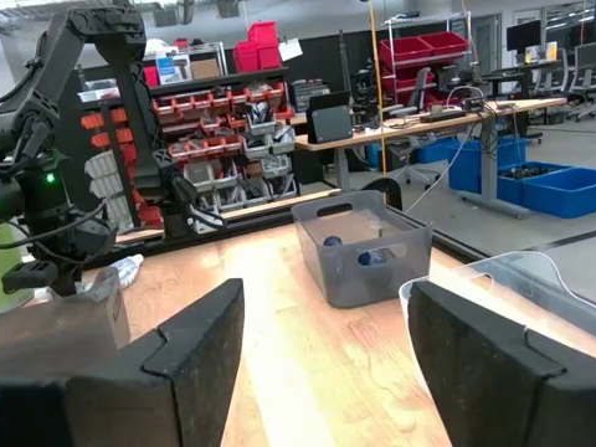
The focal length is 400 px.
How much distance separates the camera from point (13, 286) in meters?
0.485

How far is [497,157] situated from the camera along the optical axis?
9.133 ft

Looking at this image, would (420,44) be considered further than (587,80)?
No

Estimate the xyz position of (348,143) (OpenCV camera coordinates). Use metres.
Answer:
(0.270, -0.434, 2.200)

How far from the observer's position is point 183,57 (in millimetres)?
2131

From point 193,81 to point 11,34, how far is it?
2.651 metres

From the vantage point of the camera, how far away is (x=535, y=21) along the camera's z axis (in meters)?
4.059

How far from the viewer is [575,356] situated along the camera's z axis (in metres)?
0.064

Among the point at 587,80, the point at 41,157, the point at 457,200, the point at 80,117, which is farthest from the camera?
the point at 587,80

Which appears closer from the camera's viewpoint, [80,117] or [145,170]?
[145,170]

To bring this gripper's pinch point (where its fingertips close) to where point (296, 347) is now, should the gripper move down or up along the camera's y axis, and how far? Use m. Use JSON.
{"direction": "down", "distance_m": 0.109}

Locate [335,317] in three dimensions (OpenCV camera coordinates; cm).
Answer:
(4.2, 10.7, 45.9)

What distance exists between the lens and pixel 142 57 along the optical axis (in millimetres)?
672

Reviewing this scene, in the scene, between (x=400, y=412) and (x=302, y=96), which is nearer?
(x=400, y=412)

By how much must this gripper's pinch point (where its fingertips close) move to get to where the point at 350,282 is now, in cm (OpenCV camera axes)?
(5.2, 4.8, 34.9)

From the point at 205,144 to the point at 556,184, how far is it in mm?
2379

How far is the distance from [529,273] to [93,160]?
2.594 metres

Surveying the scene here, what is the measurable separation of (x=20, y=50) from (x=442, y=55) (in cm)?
378.9

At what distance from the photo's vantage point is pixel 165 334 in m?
0.072

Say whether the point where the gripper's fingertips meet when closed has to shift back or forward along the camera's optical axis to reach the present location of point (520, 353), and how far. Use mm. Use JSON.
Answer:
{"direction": "back", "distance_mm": 44}

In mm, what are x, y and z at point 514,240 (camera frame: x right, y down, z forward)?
(1283, 100, 2418)

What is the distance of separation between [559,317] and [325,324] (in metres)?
0.230

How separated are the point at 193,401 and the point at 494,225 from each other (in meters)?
2.923

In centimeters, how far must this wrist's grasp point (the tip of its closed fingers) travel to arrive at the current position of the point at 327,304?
38.5

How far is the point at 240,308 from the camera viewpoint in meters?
0.098

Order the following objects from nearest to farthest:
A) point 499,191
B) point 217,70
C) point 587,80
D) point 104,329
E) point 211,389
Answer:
point 211,389, point 104,329, point 217,70, point 499,191, point 587,80

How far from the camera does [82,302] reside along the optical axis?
0.422m
